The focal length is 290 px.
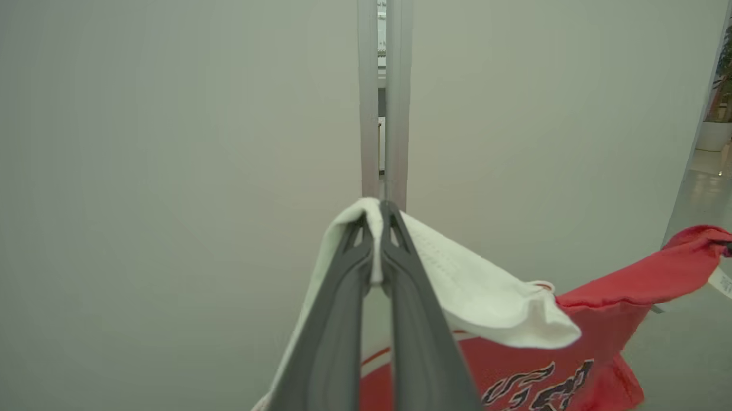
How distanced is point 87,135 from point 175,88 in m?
0.12

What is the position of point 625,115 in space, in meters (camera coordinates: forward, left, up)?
(0.589, -0.558, 0.193)

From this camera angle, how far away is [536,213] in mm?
598

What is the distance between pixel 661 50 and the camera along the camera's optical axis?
558 mm

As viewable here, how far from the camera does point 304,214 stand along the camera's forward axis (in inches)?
17.74

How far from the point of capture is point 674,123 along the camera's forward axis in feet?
1.89

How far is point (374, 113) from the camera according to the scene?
437 mm

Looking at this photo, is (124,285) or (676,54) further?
(676,54)

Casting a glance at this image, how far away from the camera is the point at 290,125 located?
406 mm

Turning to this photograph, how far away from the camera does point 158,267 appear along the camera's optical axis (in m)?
0.41

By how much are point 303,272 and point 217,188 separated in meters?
0.19

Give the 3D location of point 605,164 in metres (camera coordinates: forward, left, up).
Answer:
(0.620, -0.534, 0.091)

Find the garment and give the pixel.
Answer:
[508, 362]

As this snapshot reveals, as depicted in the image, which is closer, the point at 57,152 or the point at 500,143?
the point at 57,152

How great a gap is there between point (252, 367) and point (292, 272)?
191 millimetres

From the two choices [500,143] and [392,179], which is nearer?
[392,179]

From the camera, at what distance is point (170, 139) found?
0.37m

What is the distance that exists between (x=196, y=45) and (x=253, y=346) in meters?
0.46
